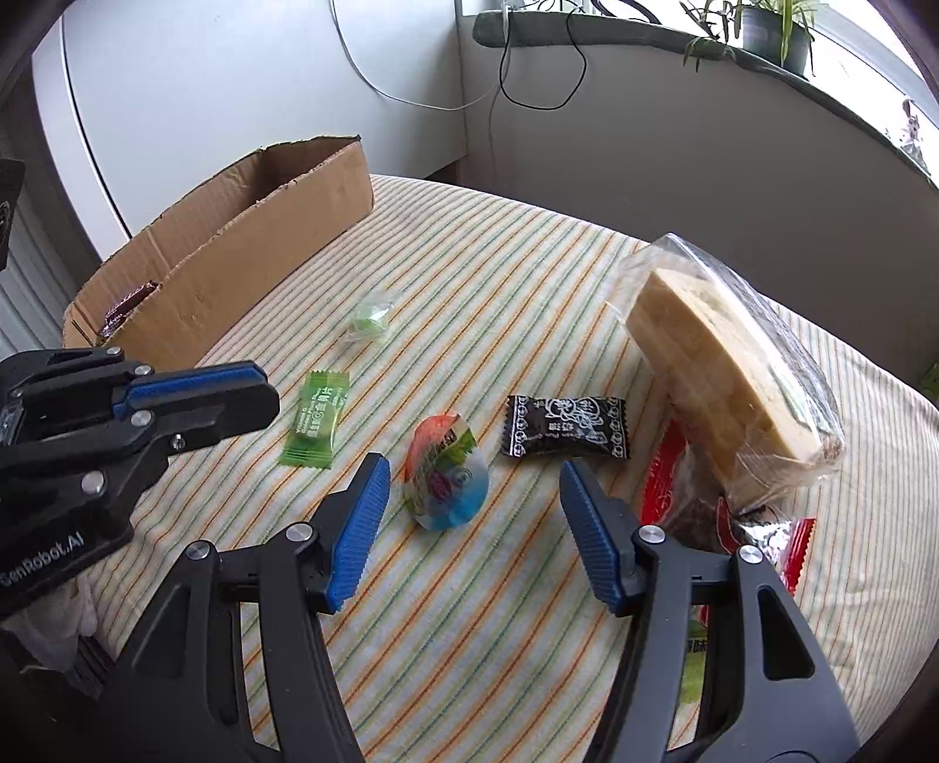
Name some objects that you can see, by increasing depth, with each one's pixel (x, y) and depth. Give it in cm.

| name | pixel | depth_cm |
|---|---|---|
| plastic-wrapped bread | [742, 387] | 8.9 |
| red snack packet | [682, 496] | 10.3 |
| black candy packet | [584, 426] | 13.5 |
| cardboard box | [215, 253] | 15.8 |
| green candy packet | [324, 395] | 16.1 |

